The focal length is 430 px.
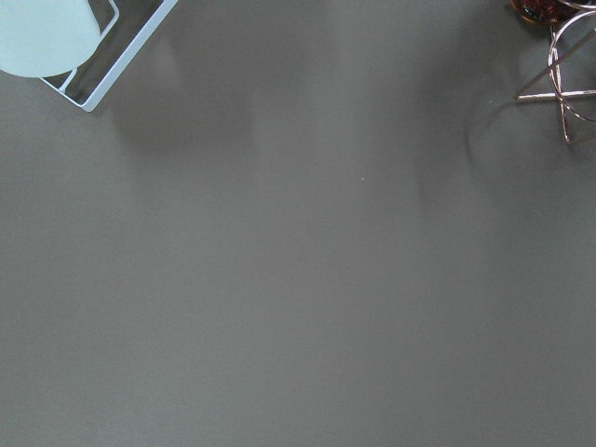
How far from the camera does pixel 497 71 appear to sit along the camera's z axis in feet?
1.224

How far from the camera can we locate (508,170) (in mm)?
368

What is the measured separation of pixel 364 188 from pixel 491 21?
18.4 cm

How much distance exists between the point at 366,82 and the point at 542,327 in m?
0.253

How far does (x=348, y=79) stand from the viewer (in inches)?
14.70

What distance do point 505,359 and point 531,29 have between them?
28.4 cm

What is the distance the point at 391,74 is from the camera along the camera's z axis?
1.225ft

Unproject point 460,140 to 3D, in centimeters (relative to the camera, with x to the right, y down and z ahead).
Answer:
(13.8, -7.3, 36.9)

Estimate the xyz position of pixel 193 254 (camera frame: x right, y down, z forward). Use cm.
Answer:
(-8.9, 2.4, 36.5)

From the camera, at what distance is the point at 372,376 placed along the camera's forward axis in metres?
0.357

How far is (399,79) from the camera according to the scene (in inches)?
14.69

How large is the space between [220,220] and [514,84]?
27.8 centimetres

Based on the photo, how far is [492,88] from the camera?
1.221 ft

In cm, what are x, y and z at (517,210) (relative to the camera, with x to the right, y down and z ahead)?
(18.5, -1.3, 36.5)

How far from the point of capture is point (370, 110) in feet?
1.219

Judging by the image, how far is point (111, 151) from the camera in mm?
371

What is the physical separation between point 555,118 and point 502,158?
58mm

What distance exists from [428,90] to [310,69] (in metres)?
0.103
